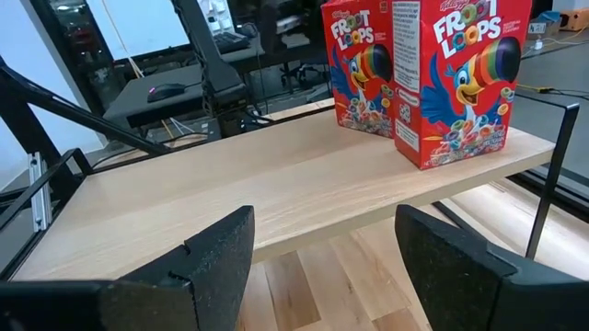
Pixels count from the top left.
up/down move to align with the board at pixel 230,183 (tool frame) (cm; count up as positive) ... -5.1
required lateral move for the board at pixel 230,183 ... left
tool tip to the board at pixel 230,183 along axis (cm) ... 14.4
